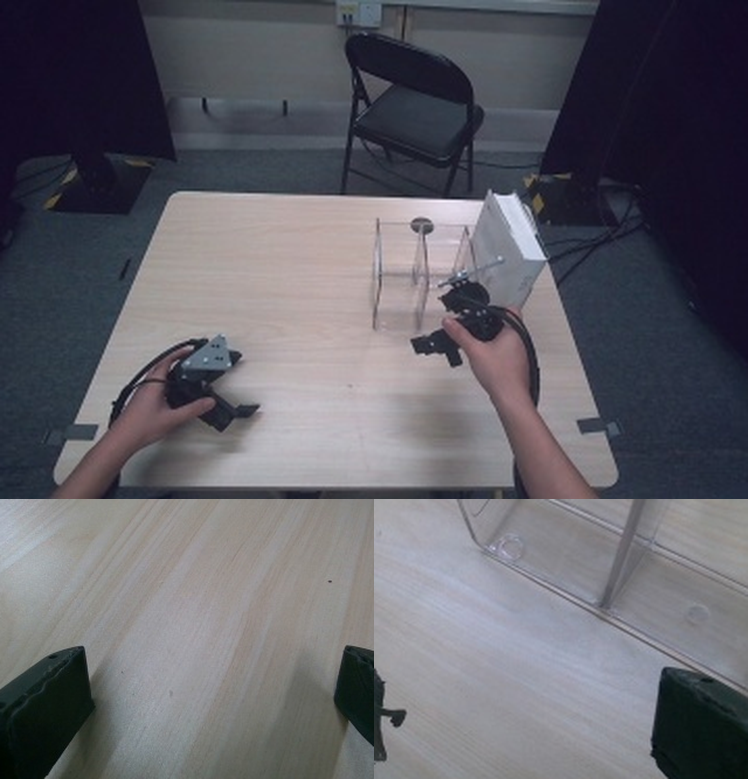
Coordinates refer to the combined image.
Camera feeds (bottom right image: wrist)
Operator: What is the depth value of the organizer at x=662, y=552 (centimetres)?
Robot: Approximately 22.0 centimetres
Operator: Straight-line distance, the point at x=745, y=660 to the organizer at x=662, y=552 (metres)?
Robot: Approximately 0.067 metres
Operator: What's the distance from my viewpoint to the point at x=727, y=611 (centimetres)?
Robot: Approximately 21.1 centimetres
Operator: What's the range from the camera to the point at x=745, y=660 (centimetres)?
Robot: Approximately 20.5 centimetres
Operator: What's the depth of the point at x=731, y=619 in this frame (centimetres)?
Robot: Approximately 21.0 centimetres
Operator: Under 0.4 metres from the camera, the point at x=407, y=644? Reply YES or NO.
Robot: YES
